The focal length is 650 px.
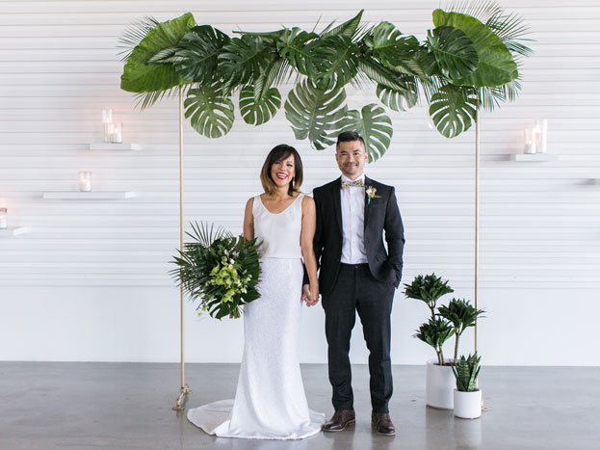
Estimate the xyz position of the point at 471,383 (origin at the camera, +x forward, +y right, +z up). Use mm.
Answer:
(3965, 1048, -965)

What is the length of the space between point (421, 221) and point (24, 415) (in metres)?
3.13

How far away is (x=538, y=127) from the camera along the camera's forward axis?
4.94 m

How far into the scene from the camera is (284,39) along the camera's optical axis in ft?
13.3

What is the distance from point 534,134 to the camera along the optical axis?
492cm

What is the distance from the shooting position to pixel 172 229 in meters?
5.26

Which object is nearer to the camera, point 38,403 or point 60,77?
point 38,403

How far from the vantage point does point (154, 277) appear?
5.29 meters

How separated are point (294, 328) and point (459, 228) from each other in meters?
1.98

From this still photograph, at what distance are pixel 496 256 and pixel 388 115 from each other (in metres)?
1.42

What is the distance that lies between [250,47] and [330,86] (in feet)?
1.84

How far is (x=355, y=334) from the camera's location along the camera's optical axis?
5226 millimetres

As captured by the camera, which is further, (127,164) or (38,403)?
(127,164)

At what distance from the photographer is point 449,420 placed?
394 cm

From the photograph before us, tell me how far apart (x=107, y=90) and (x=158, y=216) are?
42.3 inches

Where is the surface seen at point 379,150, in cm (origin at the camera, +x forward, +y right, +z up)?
(475, 58, 54)

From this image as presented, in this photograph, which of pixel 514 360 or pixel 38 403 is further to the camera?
pixel 514 360

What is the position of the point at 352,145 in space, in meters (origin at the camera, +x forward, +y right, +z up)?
(3.71, 0.30, 0.45)

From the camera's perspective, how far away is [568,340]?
517cm

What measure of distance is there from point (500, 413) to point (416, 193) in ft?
5.97

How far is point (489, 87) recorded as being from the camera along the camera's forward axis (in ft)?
13.4
